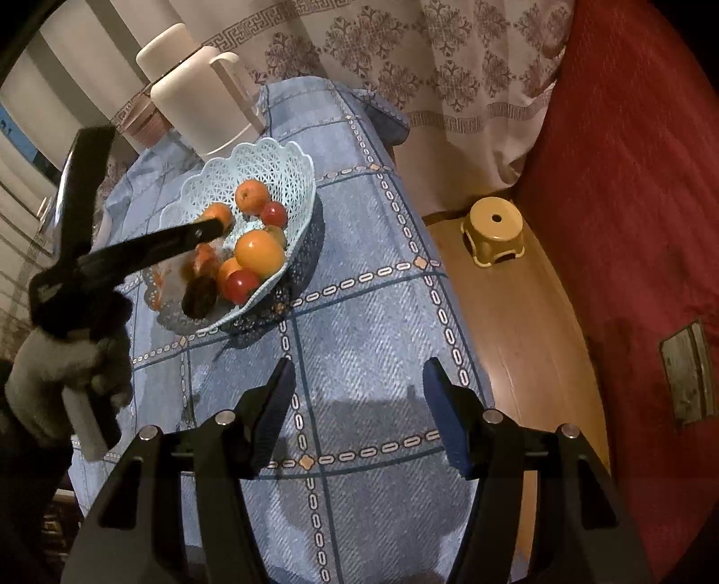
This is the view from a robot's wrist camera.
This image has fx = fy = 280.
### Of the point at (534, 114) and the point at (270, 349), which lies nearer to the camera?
The point at (270, 349)

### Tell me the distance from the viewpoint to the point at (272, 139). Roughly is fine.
About 249 mm

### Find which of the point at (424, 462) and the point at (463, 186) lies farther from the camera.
The point at (463, 186)

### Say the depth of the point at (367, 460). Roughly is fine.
About 170 mm

